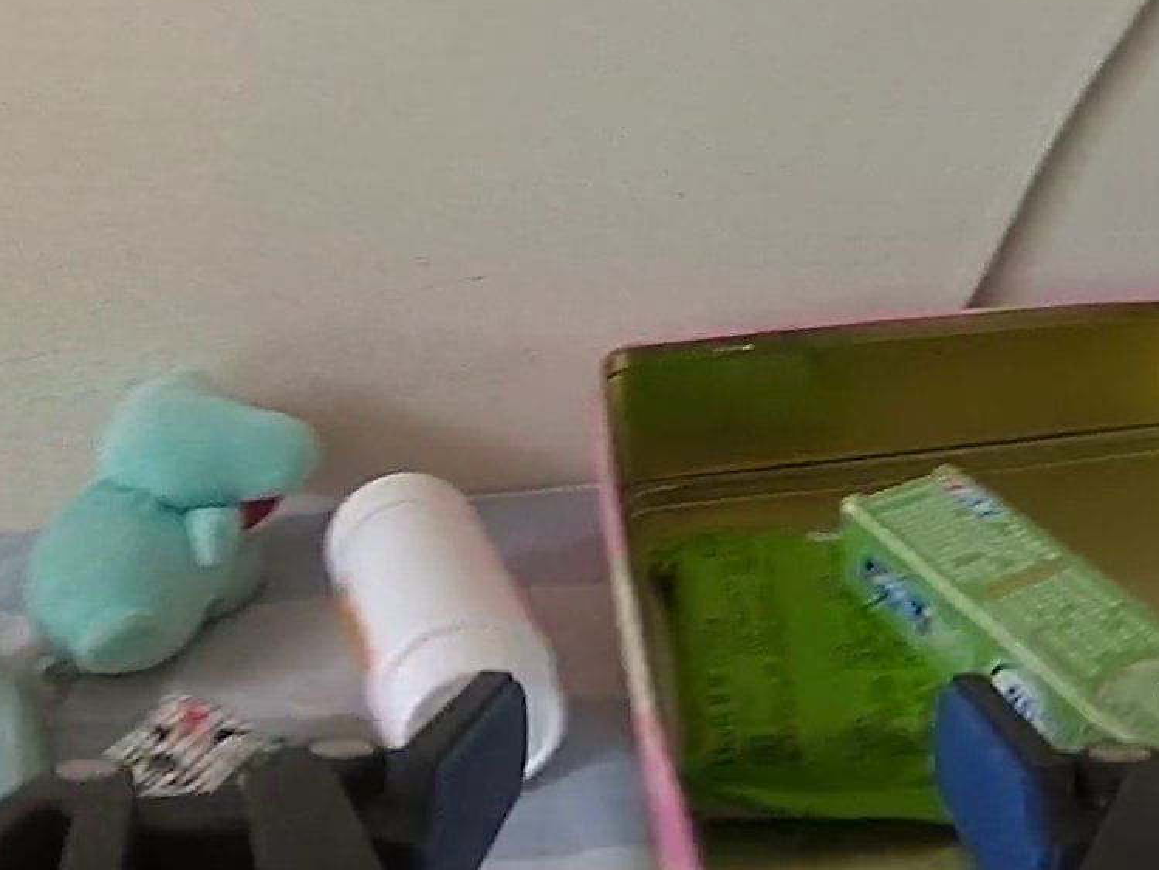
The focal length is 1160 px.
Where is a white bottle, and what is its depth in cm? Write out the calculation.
Position in the image: (432, 596)
Opposite edges: (359, 655), (527, 605)
Size in pixels = √((527 - 359)² + (655 - 605)²) = 175 px
True size ≈ 4.8 cm
Depth = focal length · true size / size in pixels = 1160 · 4.8 / 175 = 31.8 cm
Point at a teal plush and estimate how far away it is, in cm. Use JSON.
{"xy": [169, 519], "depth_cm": 33.4}
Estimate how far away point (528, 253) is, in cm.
40.3
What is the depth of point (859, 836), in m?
0.287
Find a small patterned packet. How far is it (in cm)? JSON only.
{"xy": [184, 743], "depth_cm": 27.1}
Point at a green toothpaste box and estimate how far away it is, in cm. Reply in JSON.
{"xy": [1066, 627], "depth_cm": 27.1}
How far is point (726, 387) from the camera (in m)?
0.407
